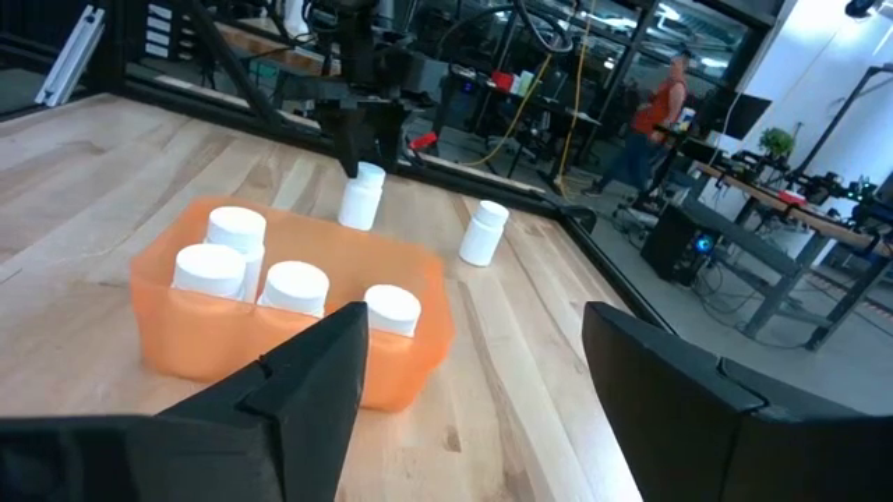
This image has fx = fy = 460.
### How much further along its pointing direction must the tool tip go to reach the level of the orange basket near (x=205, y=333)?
That'd be 0.116m.

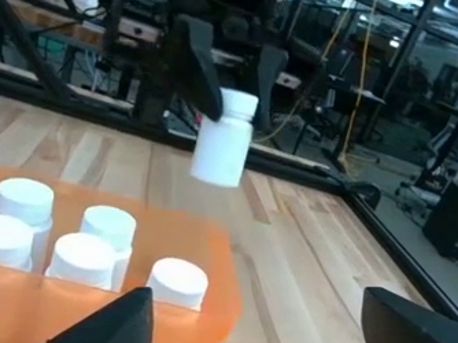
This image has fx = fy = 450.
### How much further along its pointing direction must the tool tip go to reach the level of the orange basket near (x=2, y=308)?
That'd be 0.118m.

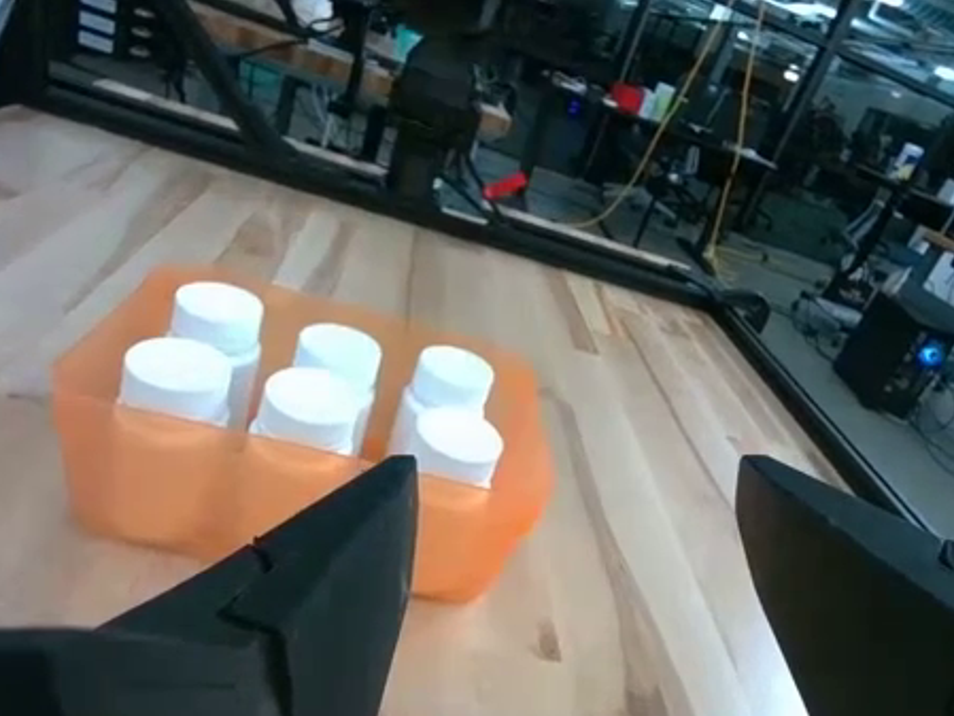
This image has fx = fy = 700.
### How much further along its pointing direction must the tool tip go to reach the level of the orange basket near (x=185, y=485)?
That'd be 0.119m.

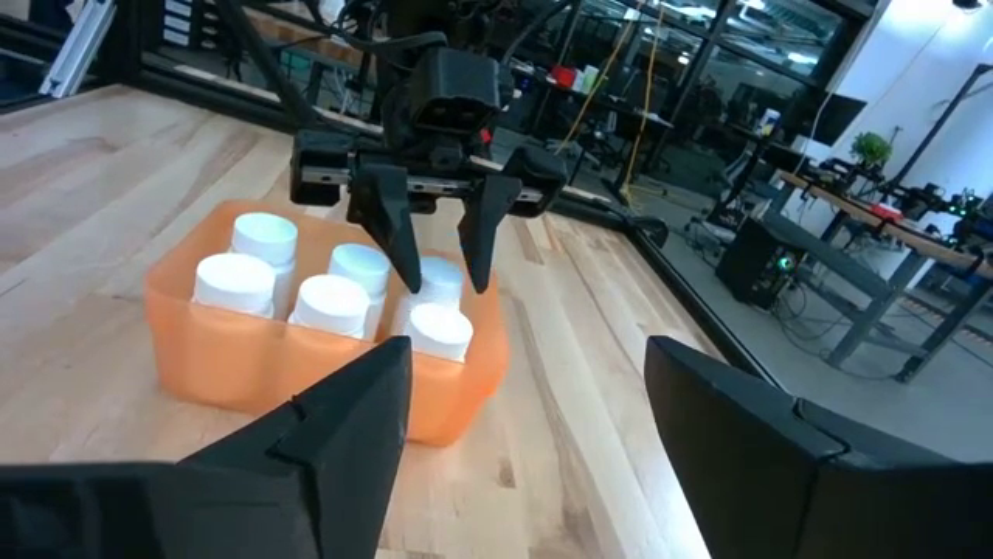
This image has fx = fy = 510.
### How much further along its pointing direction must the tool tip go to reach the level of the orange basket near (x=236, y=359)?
That'd be 0.118m.

